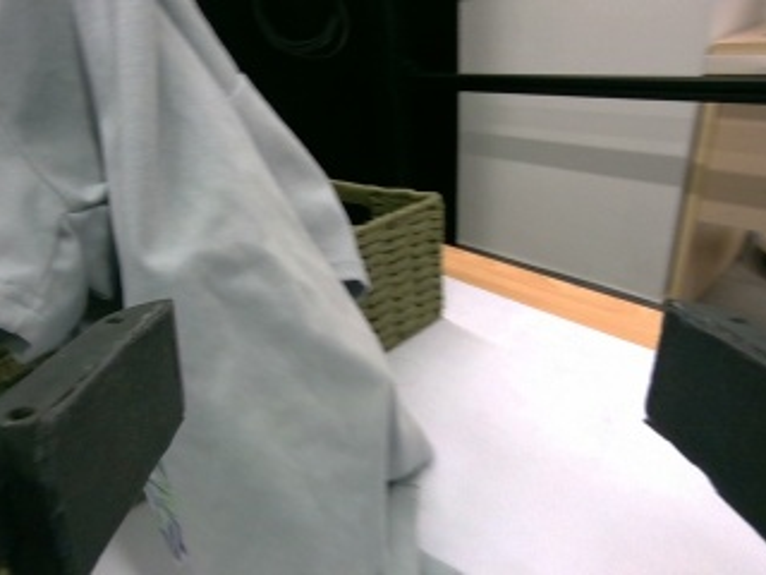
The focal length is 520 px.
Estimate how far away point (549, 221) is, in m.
1.653
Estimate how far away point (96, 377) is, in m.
0.066
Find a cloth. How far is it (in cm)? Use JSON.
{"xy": [123, 180], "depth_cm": 19.9}
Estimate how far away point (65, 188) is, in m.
0.216
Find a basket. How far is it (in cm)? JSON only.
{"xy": [398, 235], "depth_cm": 41.5}
